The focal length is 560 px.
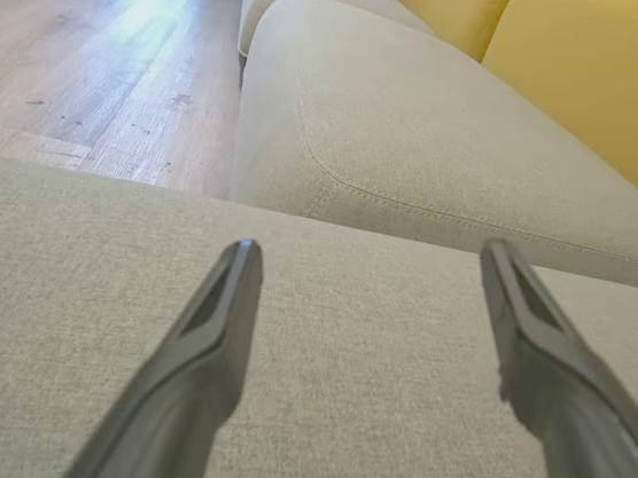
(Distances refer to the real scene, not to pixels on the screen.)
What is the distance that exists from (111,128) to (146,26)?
2.969 ft

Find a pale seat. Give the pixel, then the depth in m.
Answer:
(413, 130), 0.619 m

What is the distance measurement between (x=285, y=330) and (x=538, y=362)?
6.52 inches

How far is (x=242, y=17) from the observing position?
5.775 ft

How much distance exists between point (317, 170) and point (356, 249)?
21.9 centimetres

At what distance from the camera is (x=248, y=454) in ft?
0.580

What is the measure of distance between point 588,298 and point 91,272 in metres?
0.300

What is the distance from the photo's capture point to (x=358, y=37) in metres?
1.007

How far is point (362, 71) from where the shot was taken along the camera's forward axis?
784 millimetres

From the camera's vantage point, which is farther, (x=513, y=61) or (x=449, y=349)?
(x=513, y=61)

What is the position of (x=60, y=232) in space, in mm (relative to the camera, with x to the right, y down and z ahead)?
(-113, -3, 256)

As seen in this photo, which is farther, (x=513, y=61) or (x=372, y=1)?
(x=372, y=1)

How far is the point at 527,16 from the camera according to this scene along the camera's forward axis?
1.348 meters

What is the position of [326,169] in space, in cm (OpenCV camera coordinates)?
(0.7, -6.7, 53.4)

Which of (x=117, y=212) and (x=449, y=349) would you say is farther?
(x=117, y=212)

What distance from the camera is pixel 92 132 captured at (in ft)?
3.812

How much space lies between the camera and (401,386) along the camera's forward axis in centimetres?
22.1

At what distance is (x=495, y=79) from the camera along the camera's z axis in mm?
1157
